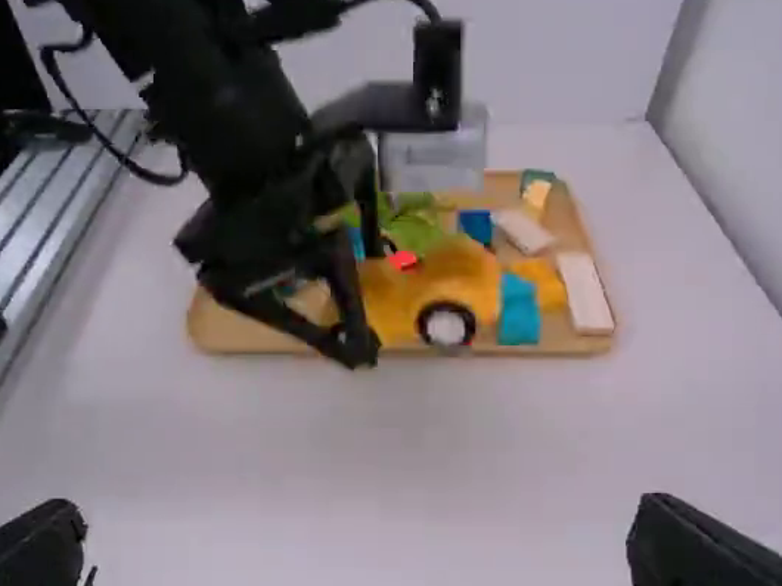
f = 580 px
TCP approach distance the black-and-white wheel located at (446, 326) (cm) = 36.6
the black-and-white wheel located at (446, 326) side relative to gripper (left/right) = right
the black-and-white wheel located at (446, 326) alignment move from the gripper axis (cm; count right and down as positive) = [7.4, 14.8]
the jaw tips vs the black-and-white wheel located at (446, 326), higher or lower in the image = lower
